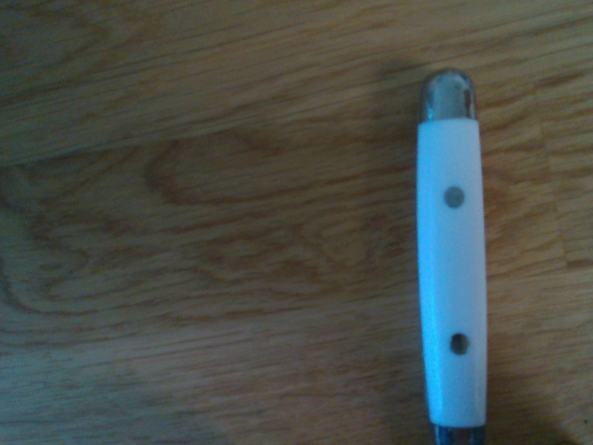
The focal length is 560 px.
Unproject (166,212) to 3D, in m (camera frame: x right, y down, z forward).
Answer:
(-0.036, -0.003, 0.158)

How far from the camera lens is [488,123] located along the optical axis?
0.509 feet

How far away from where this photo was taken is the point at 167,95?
0.160 m

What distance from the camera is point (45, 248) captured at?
0.520 feet

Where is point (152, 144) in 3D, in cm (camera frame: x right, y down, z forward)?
(-4.0, -2.2, 15.9)

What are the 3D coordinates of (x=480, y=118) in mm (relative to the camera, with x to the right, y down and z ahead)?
(50, -28, 155)

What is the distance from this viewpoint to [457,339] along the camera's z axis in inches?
5.41

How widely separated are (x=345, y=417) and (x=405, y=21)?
0.358 feet

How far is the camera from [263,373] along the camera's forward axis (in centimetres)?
15.3

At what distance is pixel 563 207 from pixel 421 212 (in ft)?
0.135

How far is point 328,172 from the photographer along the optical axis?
0.156 meters

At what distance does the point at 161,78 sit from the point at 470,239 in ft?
0.310

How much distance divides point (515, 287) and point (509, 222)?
0.018 metres

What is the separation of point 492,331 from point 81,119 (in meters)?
0.127

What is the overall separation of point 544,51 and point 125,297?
0.437 feet

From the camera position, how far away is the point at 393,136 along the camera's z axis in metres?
0.156

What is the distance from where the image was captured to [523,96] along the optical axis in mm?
155

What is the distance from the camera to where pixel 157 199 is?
6.23 inches
